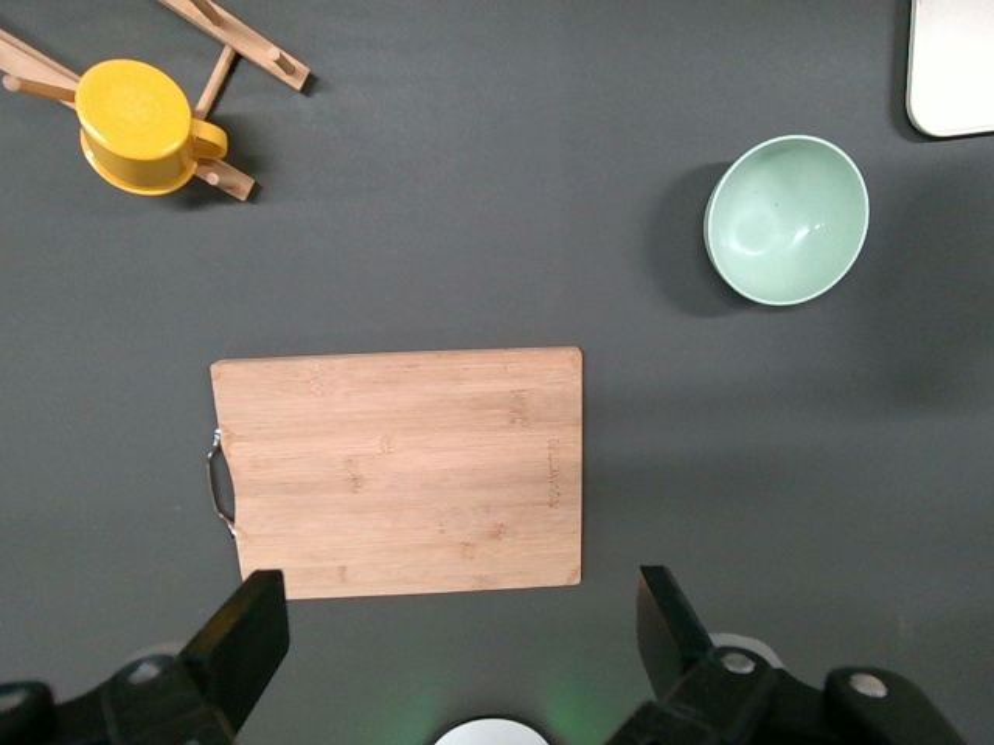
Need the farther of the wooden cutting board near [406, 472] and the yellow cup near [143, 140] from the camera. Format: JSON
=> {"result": "wooden cutting board"}
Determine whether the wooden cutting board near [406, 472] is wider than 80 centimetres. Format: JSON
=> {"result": false}
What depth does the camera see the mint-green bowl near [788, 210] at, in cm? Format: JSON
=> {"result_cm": 53.0}
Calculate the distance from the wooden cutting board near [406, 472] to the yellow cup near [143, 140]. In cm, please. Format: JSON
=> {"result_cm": 33.4}
